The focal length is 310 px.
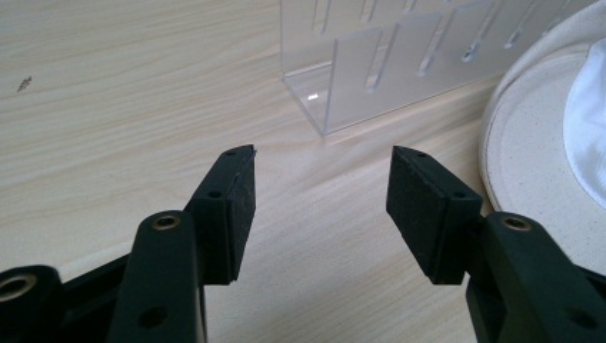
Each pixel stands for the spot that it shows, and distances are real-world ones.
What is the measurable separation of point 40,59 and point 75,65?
0.093ft

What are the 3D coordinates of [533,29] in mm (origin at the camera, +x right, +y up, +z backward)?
(161, 98, -212)

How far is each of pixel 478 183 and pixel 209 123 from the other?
0.558 ft

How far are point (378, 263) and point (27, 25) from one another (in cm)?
33.0

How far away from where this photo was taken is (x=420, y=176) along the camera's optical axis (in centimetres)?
8.8

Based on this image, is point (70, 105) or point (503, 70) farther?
point (503, 70)

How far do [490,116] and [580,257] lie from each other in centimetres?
8.6

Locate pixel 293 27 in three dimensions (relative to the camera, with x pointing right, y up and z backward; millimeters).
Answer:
(-5, 93, -201)

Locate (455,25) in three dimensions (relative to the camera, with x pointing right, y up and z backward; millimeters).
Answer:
(86, 82, -172)

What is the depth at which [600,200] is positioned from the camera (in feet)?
0.54

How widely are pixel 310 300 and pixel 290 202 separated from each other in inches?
2.06

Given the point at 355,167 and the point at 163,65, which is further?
the point at 163,65

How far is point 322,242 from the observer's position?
157 mm

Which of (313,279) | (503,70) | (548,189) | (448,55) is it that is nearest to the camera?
(313,279)

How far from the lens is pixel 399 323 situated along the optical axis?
0.445 feet

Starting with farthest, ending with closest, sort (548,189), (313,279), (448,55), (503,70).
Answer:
1. (503,70)
2. (448,55)
3. (548,189)
4. (313,279)

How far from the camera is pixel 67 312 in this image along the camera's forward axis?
0.06 metres

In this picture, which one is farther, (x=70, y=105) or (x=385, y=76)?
(x=70, y=105)

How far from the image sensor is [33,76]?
0.22 metres

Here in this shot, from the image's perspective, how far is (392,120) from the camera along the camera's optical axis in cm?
20.9

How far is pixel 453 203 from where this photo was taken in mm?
76

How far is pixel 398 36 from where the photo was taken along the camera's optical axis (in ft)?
0.52

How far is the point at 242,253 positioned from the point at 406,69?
0.15 metres
